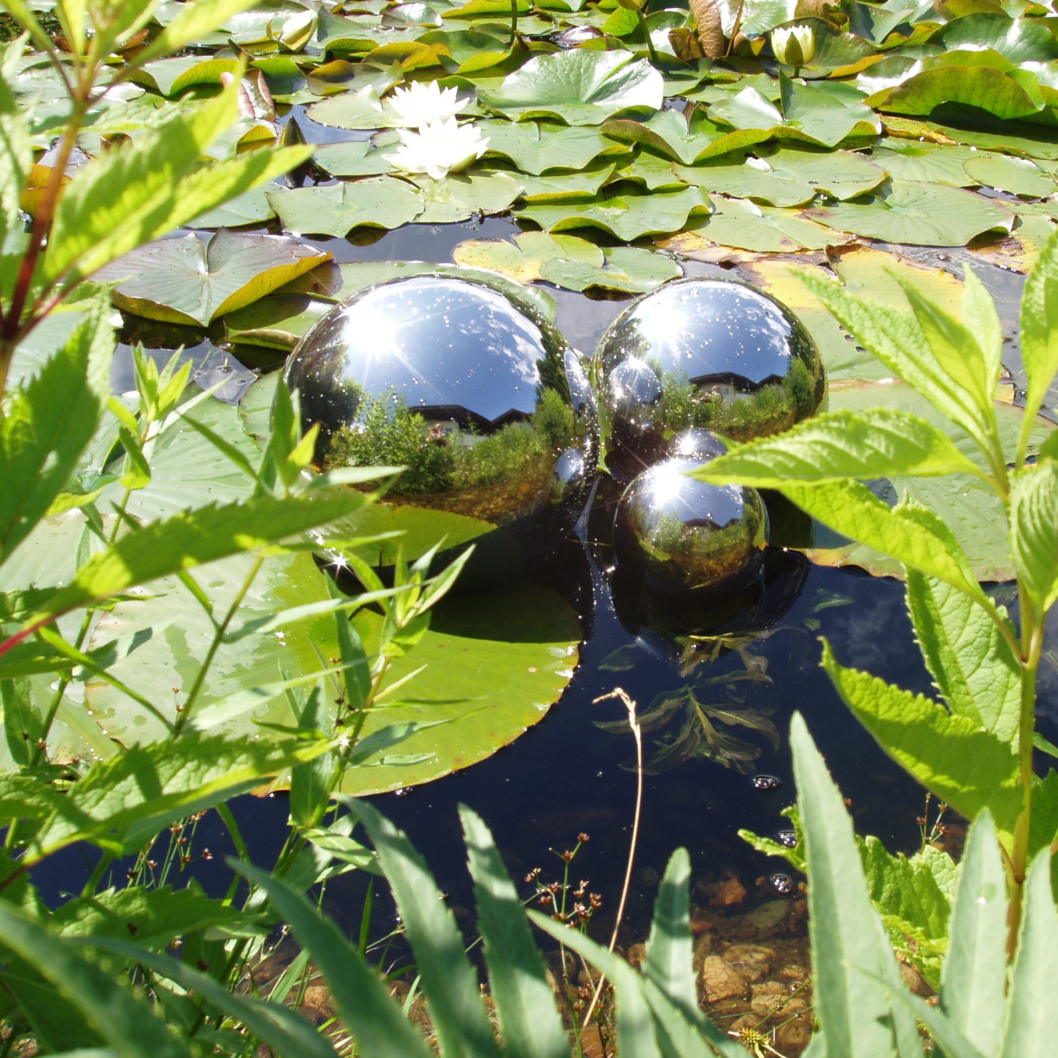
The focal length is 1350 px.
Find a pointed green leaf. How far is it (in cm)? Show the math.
Position in the image: (841, 451)
Endpoints: (695, 474), (951, 442)
Span in the image = √((951 - 695)² + (474 - 442)²) = 258 px
True span ≈ 9.2 cm
Depth = focal length · true span / span in the image = 1350 · 9.2 / 258 = 48.1 cm
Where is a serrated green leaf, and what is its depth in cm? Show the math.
Position in the image: (934, 746)
Endpoints: (824, 661), (1019, 809)
Span in the image = √((1019 - 824)² + (809 - 661)²) = 245 px
True span ≈ 9.5 cm
Depth = focal length · true span / span in the image = 1350 · 9.5 / 245 = 52.3 cm
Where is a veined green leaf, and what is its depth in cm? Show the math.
Position in the image: (195, 543)
Endpoints: (26, 622), (357, 492)
Span in the image = √((357 - 26)² + (622 - 492)²) = 356 px
True span ≈ 11.6 cm
Depth = focal length · true span / span in the image = 1350 · 11.6 / 356 = 44.0 cm
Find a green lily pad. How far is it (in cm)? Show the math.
Position in the image: (473, 680)
Endpoints: (346, 793), (562, 600)
Span in the image = √((562 - 346)² + (793 - 600)²) = 290 px
True span ≈ 20.6 cm
Depth = focal length · true span / span in the image = 1350 · 20.6 / 290 = 95.9 cm
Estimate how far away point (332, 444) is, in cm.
103.4
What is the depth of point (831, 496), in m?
0.501
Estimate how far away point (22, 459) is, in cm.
46.7
